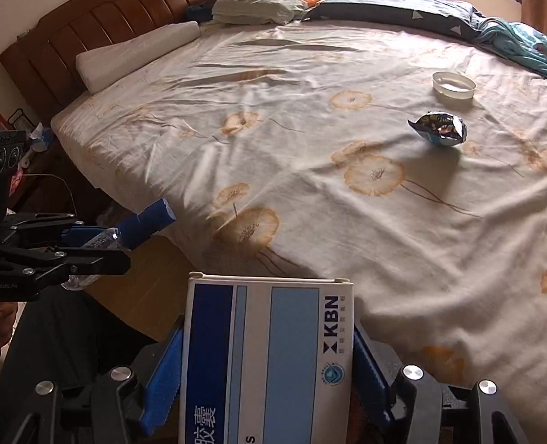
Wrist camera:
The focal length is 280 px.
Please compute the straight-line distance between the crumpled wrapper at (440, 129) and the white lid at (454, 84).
9.7 inches
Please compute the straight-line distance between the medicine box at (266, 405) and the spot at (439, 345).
6.9 inches
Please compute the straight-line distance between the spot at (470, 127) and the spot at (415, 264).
11.0 inches
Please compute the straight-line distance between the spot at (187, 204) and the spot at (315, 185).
6.5 inches
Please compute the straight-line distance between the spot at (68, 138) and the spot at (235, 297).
38.9 inches
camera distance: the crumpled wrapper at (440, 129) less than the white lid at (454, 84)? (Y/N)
Y
